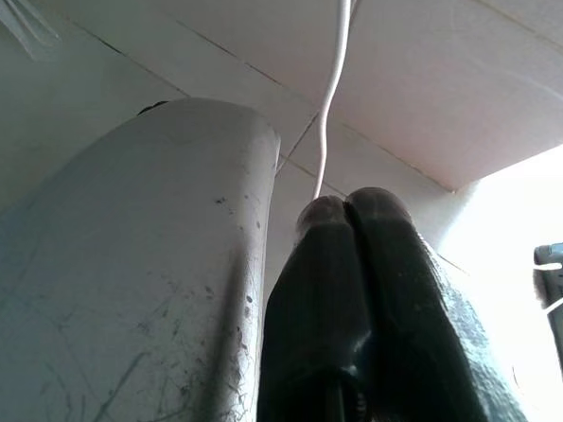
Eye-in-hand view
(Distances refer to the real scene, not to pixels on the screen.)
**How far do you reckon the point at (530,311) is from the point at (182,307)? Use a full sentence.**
Measured in 3D, the distance from the point at (530,311) to the point at (182,307) is 560 millimeters.

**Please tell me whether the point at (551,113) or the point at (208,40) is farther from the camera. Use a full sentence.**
Of the point at (551,113) and the point at (208,40), the camera is farther from the point at (208,40).

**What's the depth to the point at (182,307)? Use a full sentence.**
The camera sees the point at (182,307) at a depth of 92 millimeters.

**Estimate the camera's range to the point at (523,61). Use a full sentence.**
From the viewpoint of this photo, the point at (523,61) is 287 millimeters away.

